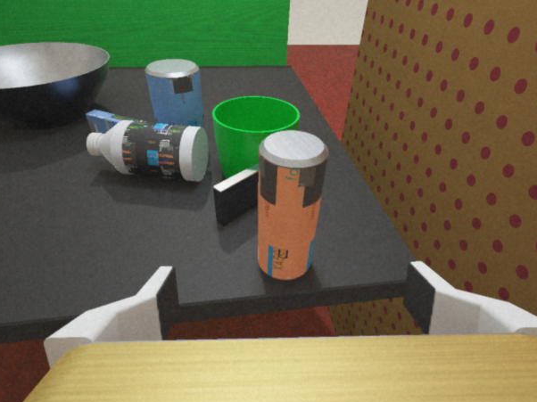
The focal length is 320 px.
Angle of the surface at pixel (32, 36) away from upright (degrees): 0
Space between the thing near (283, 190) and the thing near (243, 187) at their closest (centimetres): 5.7
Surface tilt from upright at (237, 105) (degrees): 1
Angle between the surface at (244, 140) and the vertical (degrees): 1
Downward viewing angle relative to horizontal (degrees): 38
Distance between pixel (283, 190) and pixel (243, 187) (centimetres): 12.7
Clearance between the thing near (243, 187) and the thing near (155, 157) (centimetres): 6.3
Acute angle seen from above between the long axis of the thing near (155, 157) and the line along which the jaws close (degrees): 9
